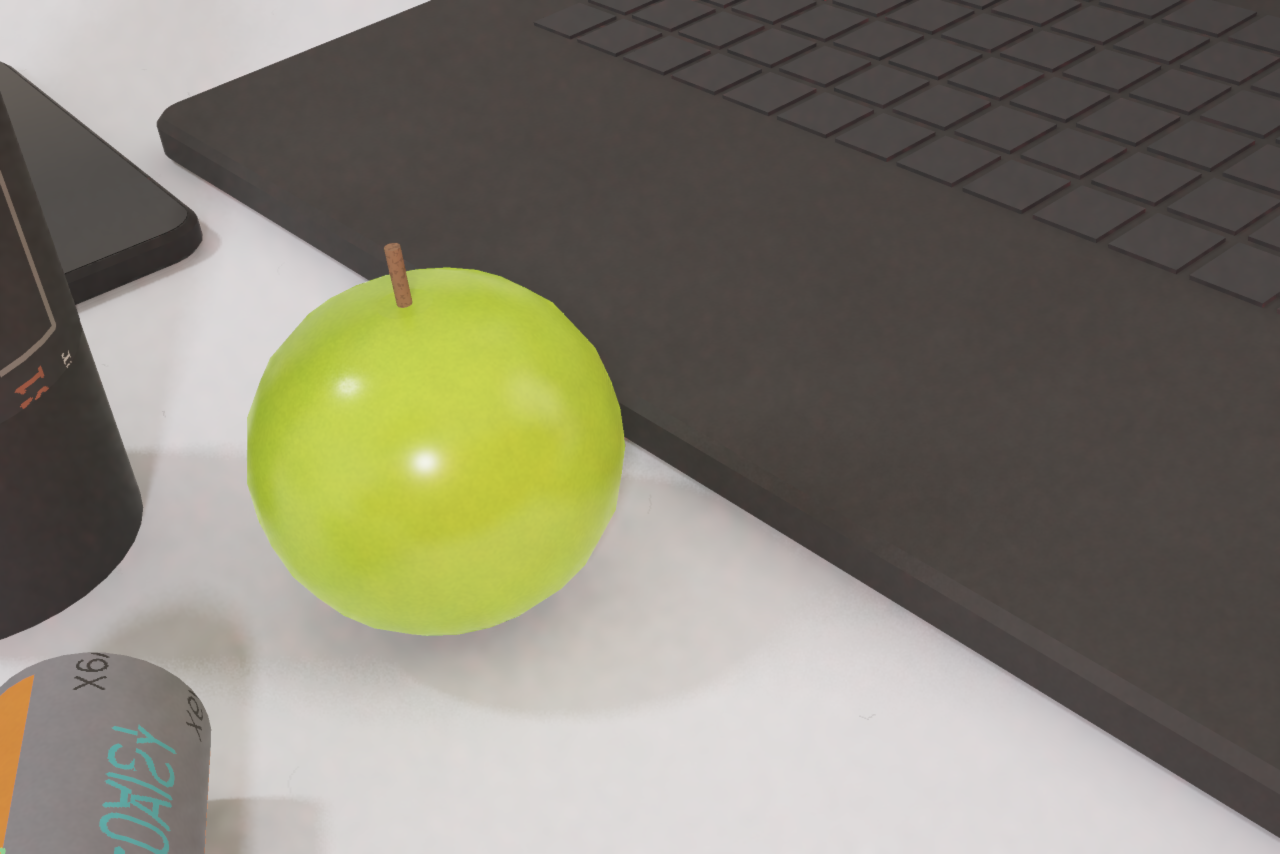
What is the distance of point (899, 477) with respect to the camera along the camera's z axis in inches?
11.64

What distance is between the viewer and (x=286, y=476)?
26.5cm

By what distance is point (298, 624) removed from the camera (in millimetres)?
300

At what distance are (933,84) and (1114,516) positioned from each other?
167mm

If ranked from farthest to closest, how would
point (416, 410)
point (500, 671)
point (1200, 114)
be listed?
1. point (1200, 114)
2. point (500, 671)
3. point (416, 410)

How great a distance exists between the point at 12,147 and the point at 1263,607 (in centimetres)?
21.1

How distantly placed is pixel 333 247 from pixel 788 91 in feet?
0.378

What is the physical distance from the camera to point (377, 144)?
0.424m

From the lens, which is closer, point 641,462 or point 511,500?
point 511,500

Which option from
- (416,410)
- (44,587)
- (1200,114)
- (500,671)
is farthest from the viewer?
(1200,114)

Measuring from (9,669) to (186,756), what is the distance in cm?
7.0

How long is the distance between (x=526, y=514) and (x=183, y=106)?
238 mm

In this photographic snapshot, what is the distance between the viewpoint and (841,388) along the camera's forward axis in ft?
1.046

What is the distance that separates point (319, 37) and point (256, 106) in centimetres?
7.3

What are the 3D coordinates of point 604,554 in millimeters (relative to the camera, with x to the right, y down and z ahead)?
(-6, 22, 307)

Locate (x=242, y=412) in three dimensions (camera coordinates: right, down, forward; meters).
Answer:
(-0.081, -0.003, 0.356)

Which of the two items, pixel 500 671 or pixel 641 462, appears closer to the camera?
pixel 500 671

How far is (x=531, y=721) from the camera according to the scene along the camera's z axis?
0.275m

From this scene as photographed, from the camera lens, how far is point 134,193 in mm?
426

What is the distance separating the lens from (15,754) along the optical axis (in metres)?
0.235

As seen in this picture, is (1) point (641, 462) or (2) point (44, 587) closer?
(2) point (44, 587)

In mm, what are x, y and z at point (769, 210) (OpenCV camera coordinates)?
(28, -47, 376)

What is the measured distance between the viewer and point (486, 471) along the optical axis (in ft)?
0.852
